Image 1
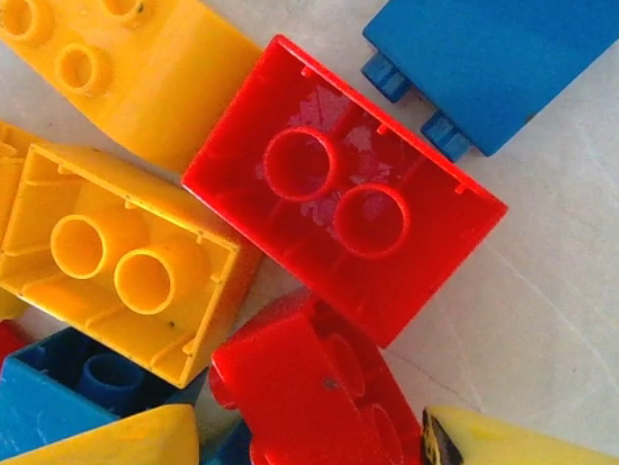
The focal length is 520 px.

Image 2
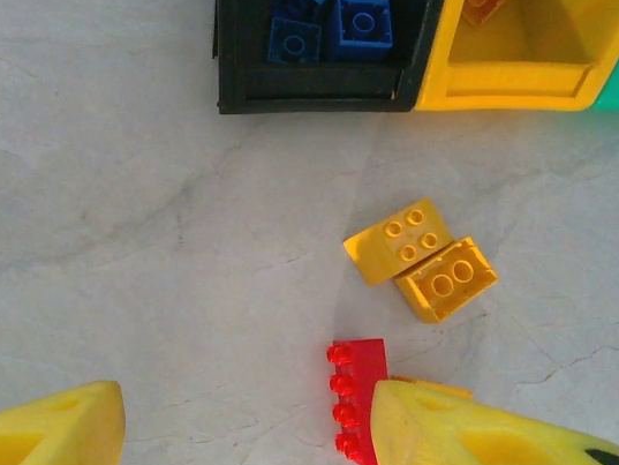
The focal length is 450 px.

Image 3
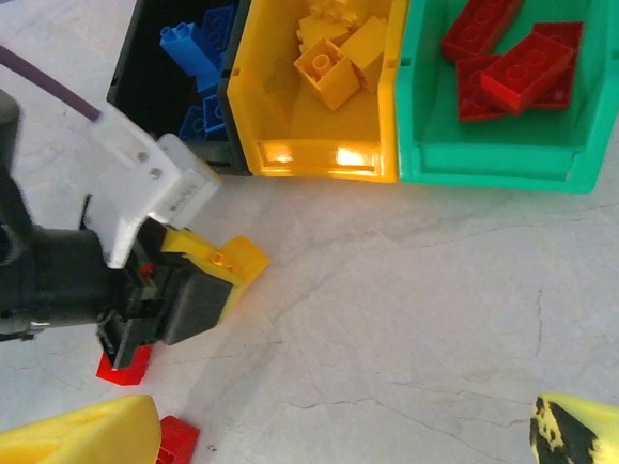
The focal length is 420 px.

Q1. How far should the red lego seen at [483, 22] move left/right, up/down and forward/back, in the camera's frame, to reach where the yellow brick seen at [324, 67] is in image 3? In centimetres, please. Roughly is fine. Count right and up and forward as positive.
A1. (-12, -3, +2)

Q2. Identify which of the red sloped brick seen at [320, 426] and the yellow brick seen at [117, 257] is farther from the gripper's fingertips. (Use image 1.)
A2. yellow brick

